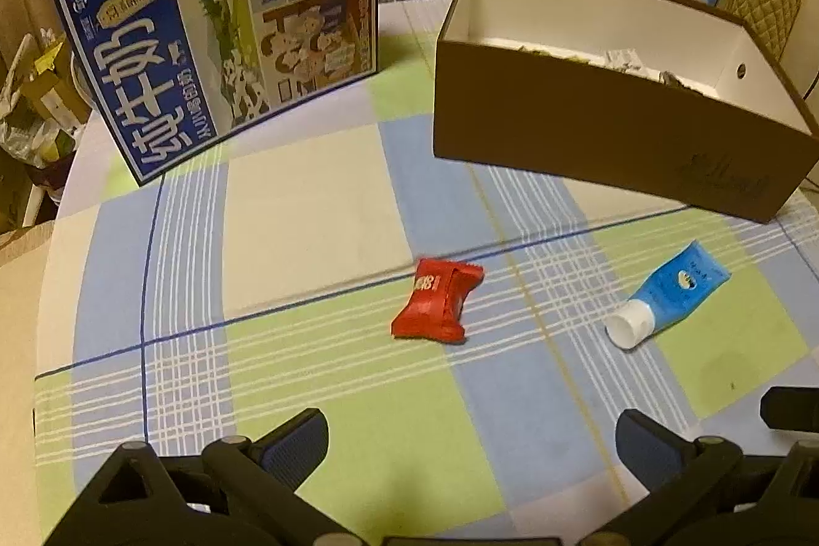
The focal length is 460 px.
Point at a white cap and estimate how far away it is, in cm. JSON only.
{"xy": [631, 324], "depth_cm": 29.3}
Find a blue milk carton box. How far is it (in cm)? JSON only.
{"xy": [219, 35], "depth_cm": 29.4}
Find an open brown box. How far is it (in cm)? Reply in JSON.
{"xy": [613, 127], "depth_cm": 33.3}
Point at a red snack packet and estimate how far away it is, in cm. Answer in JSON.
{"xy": [437, 302], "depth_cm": 29.5}
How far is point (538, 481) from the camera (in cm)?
26.2
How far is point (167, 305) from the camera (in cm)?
29.5
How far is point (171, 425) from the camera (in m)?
0.253
